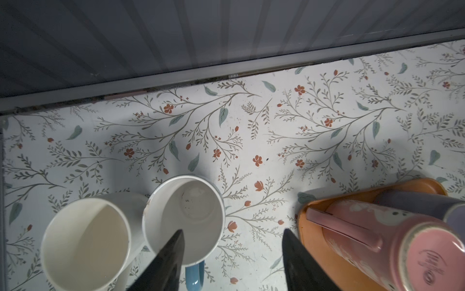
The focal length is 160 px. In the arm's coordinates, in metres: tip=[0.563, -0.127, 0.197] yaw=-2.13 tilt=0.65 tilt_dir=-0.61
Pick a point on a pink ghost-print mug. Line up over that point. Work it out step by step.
Pink ghost-print mug: pixel (402, 246)
Where the gripper would land: (226, 200)
Error right in the picture ≈ 0.167 m
Error up in the picture ≈ -0.028 m
Picture right, in the arm's axes = (cos(yaw), sin(yaw)) = (cos(-2.13), sin(-2.13)) = (-0.531, -0.848)
Picture up, in the arm's axes = (-sin(yaw), cos(yaw)) = (0.848, -0.531)
Move = error right × picture right + error up × picture up = 0.167 × (-0.531, -0.848) + (-0.028) × (0.848, -0.531) = (-0.112, -0.127) m
Target = tip + move = (0.563, -0.127) + (-0.112, -0.127) = (0.451, -0.254) m
Distance to move = √((-0.112)² + (-0.127)²) = 0.169 m
Lined up already (within 0.02 m)? 0.169 ≥ 0.02, so no
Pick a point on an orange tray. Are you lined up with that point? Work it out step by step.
Orange tray: pixel (347, 277)
Where the gripper would land: (226, 200)
Error right in the picture ≈ 0.195 m
Error up in the picture ≈ -0.113 m
Picture right, in the arm's axes = (cos(yaw), sin(yaw)) = (cos(-2.13), sin(-2.13)) = (-0.531, -0.848)
Picture up, in the arm's axes = (-sin(yaw), cos(yaw)) = (0.848, -0.531)
Move = error right × picture right + error up × picture up = 0.195 × (-0.531, -0.848) + (-0.113) × (0.848, -0.531) = (-0.199, -0.105) m
Target = tip + move = (0.563, -0.127) + (-0.199, -0.105) = (0.364, -0.232) m
Distance to move = √((-0.199)² + (-0.105)²) = 0.225 m
Lined up (within 0.02 m)? 0.225 ≥ 0.02, so no
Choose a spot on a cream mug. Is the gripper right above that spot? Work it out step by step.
Cream mug: pixel (92, 241)
Where the gripper would land: (226, 200)
Error right in the picture ≈ -0.158 m
Error up in the picture ≈ -0.035 m
Picture right, in the arm's axes = (cos(yaw), sin(yaw)) = (cos(-2.13), sin(-2.13)) = (-0.531, -0.848)
Picture up, in the arm's axes = (-sin(yaw), cos(yaw)) = (0.848, -0.531)
Move = error right × picture right + error up × picture up = -0.158 × (-0.531, -0.848) + (-0.035) × (0.848, -0.531) = (0.054, 0.153) m
Target = tip + move = (0.563, -0.127) + (0.054, 0.153) = (0.617, 0.026) m
Distance to move = √(0.054² + 0.153²) = 0.162 m
Lined up (within 0.02 m)? 0.162 ≥ 0.02, so no
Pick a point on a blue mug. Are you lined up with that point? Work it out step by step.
Blue mug: pixel (184, 205)
Where the gripper would land: (226, 200)
Error right in the picture ≈ -0.067 m
Error up in the picture ≈ -0.006 m
Picture right, in the arm's axes = (cos(yaw), sin(yaw)) = (cos(-2.13), sin(-2.13)) = (-0.531, -0.848)
Picture up, in the arm's axes = (-sin(yaw), cos(yaw)) = (0.848, -0.531)
Move = error right × picture right + error up × picture up = -0.067 × (-0.531, -0.848) + (-0.006) × (0.848, -0.531) = (0.030, 0.060) m
Target = tip + move = (0.563, -0.127) + (0.030, 0.060) = (0.593, -0.067) m
Distance to move = √(0.030² + 0.060²) = 0.067 m
Lined up (within 0.02 m)? 0.067 ≥ 0.02, so no
